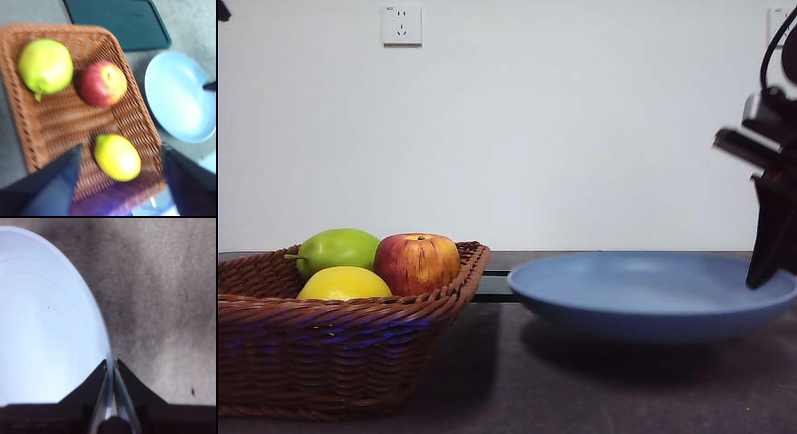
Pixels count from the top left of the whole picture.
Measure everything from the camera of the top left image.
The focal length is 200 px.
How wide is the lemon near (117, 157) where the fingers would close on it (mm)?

81 mm

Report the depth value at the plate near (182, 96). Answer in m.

0.503 m

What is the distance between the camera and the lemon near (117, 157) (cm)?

28.5 cm

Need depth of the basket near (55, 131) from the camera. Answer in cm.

31.2 cm

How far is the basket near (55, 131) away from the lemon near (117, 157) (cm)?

10.4 cm

